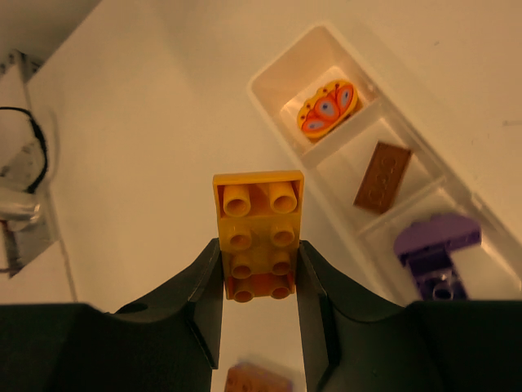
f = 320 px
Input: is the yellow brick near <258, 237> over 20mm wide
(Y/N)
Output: Y.
